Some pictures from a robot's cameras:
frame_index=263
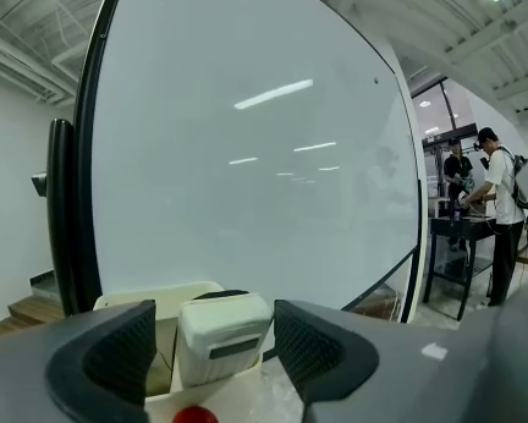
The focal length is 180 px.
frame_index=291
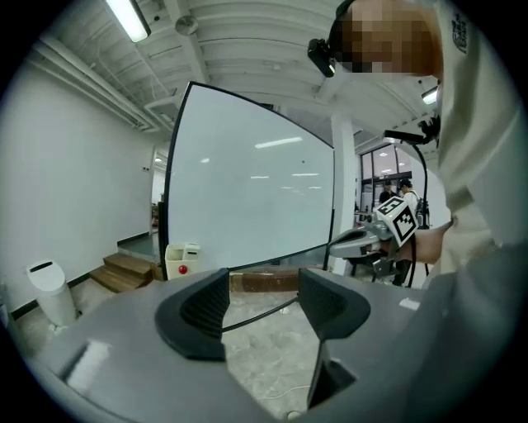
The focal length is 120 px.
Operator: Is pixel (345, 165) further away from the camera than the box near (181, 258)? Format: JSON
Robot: {"result": true}
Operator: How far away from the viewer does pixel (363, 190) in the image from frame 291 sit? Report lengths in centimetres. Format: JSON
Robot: {"result_cm": 625}
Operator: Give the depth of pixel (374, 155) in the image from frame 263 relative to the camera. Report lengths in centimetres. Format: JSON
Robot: {"result_cm": 46}
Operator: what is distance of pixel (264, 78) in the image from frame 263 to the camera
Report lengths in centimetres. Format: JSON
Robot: {"result_cm": 24}
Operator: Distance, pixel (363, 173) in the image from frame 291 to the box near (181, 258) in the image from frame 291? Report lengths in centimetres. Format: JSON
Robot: {"result_cm": 882}
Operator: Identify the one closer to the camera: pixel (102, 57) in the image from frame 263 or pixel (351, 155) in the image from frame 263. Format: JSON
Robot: {"result": "pixel (102, 57) in the image from frame 263"}
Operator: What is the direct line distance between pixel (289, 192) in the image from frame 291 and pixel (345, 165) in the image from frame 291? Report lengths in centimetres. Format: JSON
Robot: {"result_cm": 128}
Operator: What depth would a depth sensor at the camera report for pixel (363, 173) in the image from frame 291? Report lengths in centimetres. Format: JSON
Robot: {"result_cm": 617}
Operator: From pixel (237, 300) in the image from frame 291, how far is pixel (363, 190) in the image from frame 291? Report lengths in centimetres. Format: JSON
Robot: {"result_cm": 825}
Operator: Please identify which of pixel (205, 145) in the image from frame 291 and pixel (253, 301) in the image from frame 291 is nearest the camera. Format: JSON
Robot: {"result": "pixel (205, 145) in the image from frame 291"}
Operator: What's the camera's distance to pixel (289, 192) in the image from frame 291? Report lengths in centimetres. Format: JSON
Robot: {"result_cm": 74}
